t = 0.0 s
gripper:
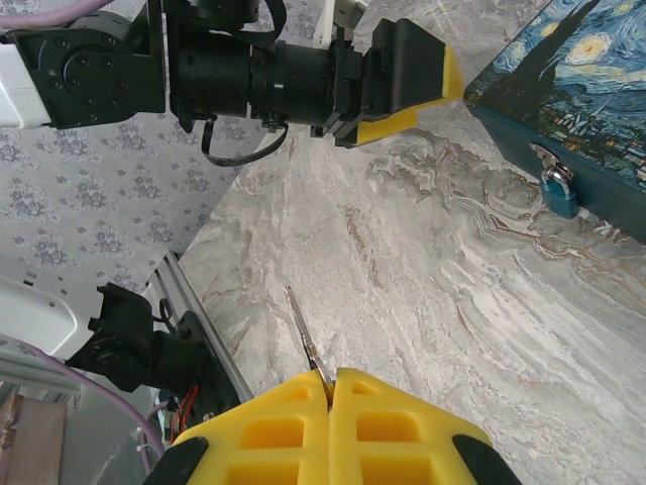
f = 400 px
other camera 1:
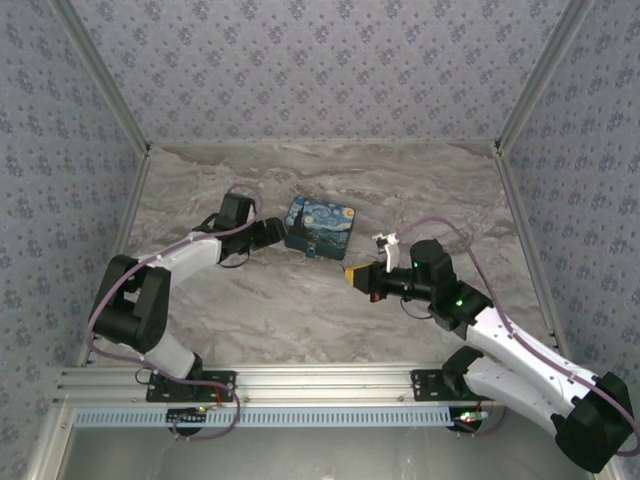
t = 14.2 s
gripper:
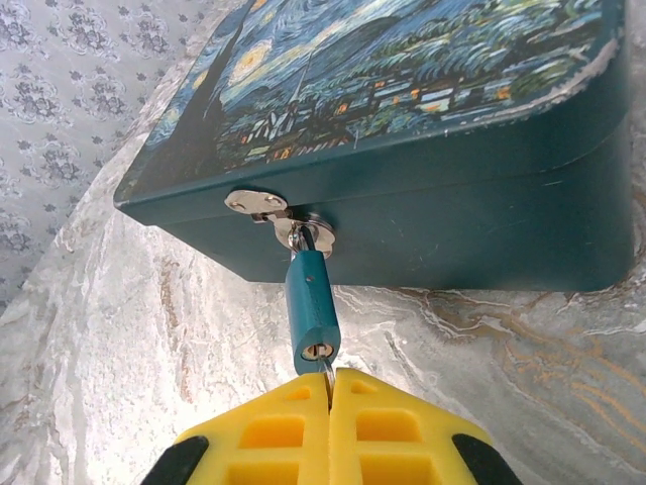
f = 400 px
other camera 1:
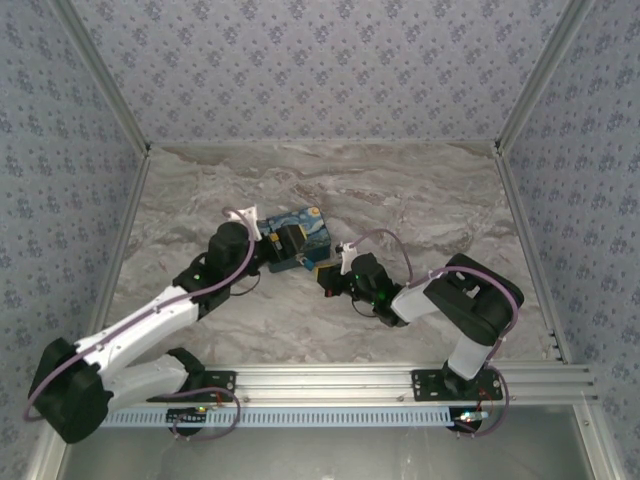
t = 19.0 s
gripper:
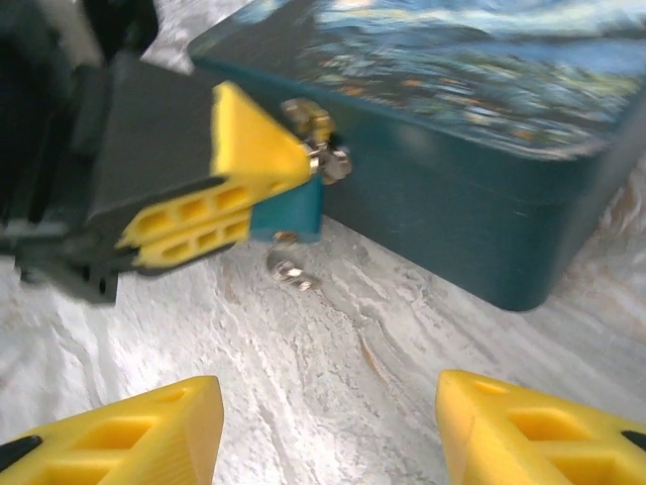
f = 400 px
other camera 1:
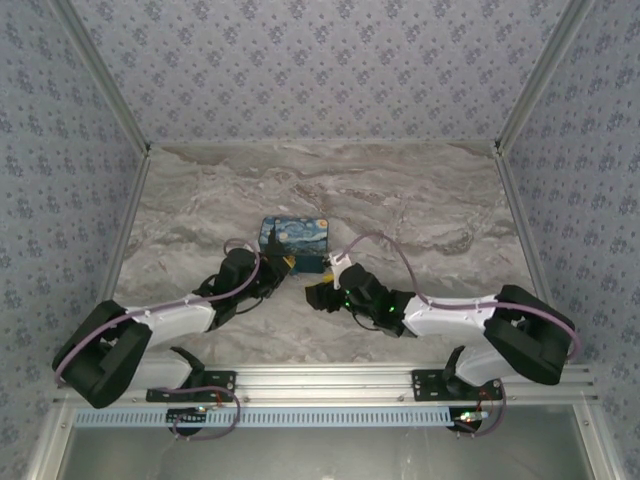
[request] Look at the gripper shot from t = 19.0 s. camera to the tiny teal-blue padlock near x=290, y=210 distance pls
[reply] 13.2 centimeters.
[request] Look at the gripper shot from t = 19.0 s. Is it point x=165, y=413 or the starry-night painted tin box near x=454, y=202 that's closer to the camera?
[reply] Point x=165, y=413.
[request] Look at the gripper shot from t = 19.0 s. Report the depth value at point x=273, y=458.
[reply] 17.7 centimeters.
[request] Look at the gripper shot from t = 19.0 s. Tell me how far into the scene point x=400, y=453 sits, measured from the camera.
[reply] 15.8 centimeters.
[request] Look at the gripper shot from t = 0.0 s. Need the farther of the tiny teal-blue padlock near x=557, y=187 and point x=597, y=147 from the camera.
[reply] The tiny teal-blue padlock near x=557, y=187.
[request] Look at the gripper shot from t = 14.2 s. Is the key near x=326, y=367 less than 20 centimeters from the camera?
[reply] Yes.
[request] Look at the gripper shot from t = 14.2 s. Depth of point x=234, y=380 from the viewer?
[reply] 18.7 centimeters.
